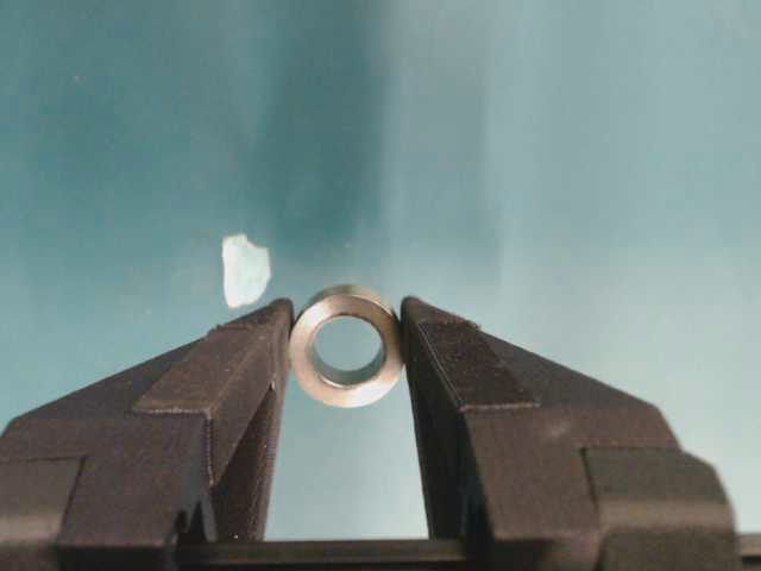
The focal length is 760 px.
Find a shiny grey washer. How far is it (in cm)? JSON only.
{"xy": [339, 387], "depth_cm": 15.7}
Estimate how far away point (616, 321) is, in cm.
22.4
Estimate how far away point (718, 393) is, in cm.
22.9
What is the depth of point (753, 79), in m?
0.216
